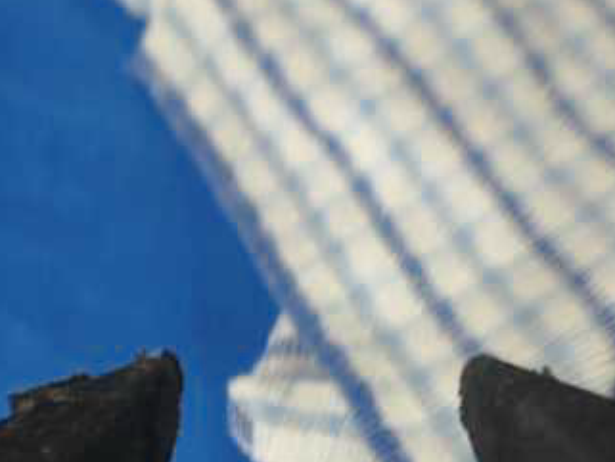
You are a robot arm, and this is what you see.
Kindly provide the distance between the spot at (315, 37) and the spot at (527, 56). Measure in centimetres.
~5.3 cm.
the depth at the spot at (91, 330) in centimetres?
~30.3 cm.
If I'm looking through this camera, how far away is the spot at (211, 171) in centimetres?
~31.4 cm.
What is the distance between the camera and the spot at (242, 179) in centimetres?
~31.1 cm.
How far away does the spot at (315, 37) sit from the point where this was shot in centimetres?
~31.6 cm.
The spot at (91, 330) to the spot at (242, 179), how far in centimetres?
~5.3 cm.
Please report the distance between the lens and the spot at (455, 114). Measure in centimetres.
~30.0 cm.
